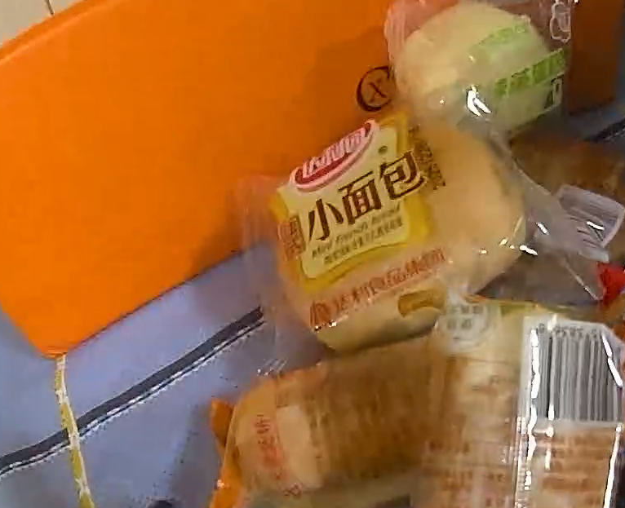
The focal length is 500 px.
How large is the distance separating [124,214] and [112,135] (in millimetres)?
26

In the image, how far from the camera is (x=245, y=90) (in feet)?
0.48

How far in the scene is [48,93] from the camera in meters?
0.12

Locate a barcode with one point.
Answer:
[574,374]

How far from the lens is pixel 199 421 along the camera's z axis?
13.2 cm

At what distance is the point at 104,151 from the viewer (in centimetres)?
13.9

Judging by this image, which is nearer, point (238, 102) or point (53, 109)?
point (53, 109)

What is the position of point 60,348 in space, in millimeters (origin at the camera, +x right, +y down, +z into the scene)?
(-94, 29, 167)

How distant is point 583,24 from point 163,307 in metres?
0.21

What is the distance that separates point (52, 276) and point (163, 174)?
4.9 centimetres

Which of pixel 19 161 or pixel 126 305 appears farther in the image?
pixel 126 305

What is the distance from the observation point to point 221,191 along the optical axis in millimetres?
162

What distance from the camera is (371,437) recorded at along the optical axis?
91mm

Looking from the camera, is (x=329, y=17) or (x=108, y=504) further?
(x=329, y=17)

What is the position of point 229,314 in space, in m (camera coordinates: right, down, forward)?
(-0.027, 0.019, 0.160)

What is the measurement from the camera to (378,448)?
0.296 ft

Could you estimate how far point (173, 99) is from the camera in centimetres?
14.0

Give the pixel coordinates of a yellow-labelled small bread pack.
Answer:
(385,231)

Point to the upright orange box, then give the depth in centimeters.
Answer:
(166, 108), 14.0 centimeters
